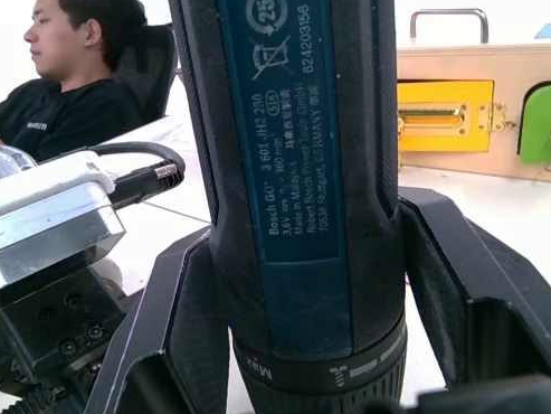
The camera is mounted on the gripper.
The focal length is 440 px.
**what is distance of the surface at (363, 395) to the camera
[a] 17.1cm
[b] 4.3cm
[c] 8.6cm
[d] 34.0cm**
[c]

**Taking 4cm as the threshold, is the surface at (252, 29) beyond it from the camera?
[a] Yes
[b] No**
[a]

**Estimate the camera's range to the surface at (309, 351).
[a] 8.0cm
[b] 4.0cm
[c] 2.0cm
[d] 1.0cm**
[a]

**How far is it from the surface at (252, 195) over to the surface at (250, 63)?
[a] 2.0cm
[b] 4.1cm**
[a]

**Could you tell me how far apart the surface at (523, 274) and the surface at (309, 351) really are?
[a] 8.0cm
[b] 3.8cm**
[b]

